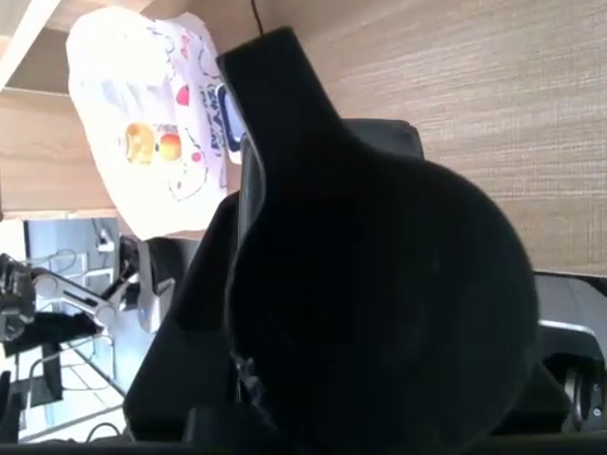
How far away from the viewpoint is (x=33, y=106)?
885mm

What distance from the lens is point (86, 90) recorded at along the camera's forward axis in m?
0.60

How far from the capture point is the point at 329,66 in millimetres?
504

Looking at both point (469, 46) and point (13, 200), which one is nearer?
point (469, 46)

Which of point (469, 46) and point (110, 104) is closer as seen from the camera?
point (469, 46)

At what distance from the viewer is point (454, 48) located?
0.39m

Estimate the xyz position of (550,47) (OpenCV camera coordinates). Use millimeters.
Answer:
(195, -143, 338)

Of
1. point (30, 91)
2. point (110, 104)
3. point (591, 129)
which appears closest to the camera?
point (591, 129)

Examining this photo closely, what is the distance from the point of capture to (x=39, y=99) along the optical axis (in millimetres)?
890

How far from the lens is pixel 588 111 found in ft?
1.06

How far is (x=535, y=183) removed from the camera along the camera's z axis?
0.35 meters

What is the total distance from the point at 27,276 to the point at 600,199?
2.08m

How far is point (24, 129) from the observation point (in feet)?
2.88

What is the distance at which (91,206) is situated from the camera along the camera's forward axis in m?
0.99

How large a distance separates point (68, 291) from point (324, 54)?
6.340ft

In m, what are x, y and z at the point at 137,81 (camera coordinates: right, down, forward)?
(-0.268, -0.236, 0.648)

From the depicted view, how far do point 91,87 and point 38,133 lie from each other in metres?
0.41

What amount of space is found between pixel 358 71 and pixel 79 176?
785 millimetres

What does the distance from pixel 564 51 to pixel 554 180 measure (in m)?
0.10

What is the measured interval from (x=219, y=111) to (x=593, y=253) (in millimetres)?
466

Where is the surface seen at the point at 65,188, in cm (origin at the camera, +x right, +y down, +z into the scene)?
(-57.0, -9.2, 95.0)

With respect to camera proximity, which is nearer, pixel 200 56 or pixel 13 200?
pixel 200 56

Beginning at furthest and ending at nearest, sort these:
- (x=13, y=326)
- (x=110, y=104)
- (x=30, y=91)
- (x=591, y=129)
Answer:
(x=13, y=326) → (x=30, y=91) → (x=110, y=104) → (x=591, y=129)
